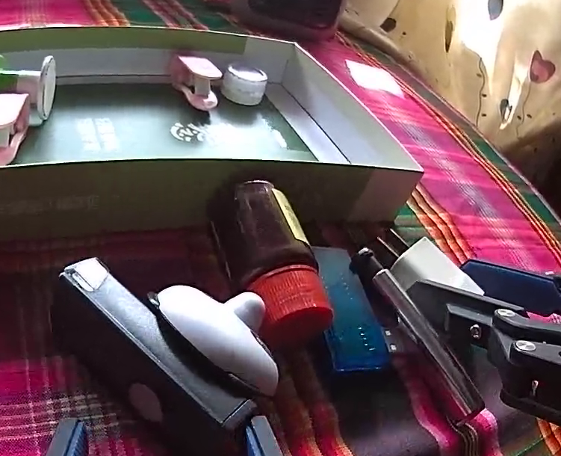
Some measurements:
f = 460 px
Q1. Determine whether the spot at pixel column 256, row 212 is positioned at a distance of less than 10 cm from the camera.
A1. no

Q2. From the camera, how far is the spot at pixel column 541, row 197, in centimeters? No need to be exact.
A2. 40 cm

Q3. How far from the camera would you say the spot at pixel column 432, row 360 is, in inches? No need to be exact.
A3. 7 in

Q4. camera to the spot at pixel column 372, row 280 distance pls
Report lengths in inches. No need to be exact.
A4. 7 in

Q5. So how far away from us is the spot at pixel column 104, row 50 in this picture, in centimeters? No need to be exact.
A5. 26 cm

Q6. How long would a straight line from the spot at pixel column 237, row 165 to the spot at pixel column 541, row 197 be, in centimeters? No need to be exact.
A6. 35 cm

